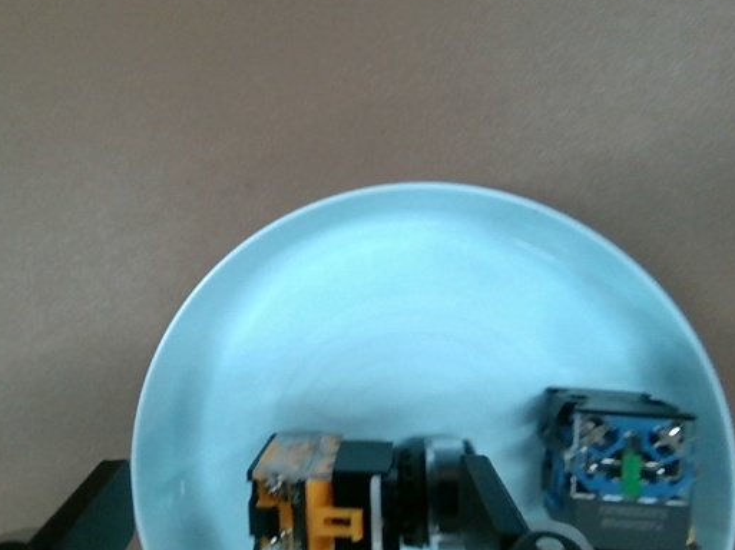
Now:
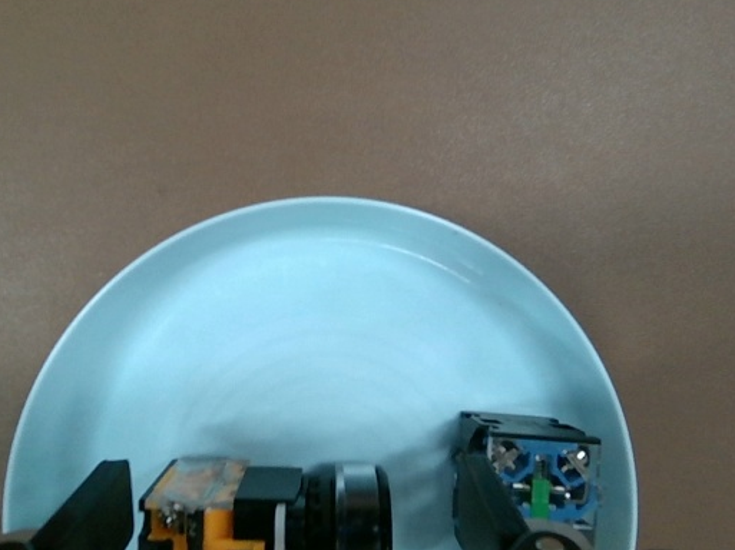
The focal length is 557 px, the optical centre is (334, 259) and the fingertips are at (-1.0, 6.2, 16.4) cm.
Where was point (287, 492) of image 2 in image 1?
[381, 465]
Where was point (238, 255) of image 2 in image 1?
[323, 243]
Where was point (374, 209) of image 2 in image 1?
[453, 193]
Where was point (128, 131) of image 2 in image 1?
[215, 130]
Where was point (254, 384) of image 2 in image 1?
[345, 363]
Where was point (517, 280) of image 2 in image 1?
[603, 256]
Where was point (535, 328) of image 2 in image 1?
[624, 304]
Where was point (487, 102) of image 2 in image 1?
[566, 73]
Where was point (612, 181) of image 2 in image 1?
[706, 146]
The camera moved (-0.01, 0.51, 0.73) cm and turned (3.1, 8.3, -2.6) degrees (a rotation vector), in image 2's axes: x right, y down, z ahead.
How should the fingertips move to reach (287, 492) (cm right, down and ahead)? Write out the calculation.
Match in image 1: (381, 465)
Lens distortion: small
With the camera's turn undone = (381, 465) rotated by (-3.1, -8.3, 2.6) degrees = (290, 500)
Parallax in y = 500 - 492 = 8 px, too small to triangulate
Depth by eye ≈ 14.7 cm
Right of the camera = (x - centre x) * depth / focal length = (287 - 334) * 14.7 / 557 = -1.2 cm
Down from the camera = (y - centre y) * depth / focal length = (492 - 259) * 14.7 / 557 = 6.1 cm
Offset = (right, down, depth) - fingertips = (-1.2, 6.1, 14.7) - (-1.0, 6.2, 16.4) = (-0.2, -0.1, -1.7) cm
Would the fingertips close on that exact spot? yes
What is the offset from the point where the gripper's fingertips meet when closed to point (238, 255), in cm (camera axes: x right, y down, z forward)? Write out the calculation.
Match in image 1: (323, 243)
Lens distortion: small
With the camera's turn undone = (323, 243) rotated by (-3.1, -8.3, 2.6) degrees = (242, 271)
Parallax in y = 271 - 255 = 16 px
Pixels from centre = 271 - 259 = 12 px
Depth = (focal length * move down - pixels from centre * move ahead) / parallax = (557 * 0.51 - 12 * 0.73) / 16 = (284.07 - 8.76) / 16 = 275.31 / 16 = 17.2 cm
Right of the camera = (x - centre x) * depth / focal length = (238 - 334) * 17.2 / 557 = -3.0 cm
Down from the camera = (y - centre y) * depth / focal length = (255 - 259) * 17.2 / 557 = -0.1 cm
Offset = (right, down, depth) - fingertips = (-3.0, -0.1, 17.2) - (-1.0, 6.2, 16.4) = (-2.0, -6.3, 0.8) cm
Would the fingertips close on that exact spot? no
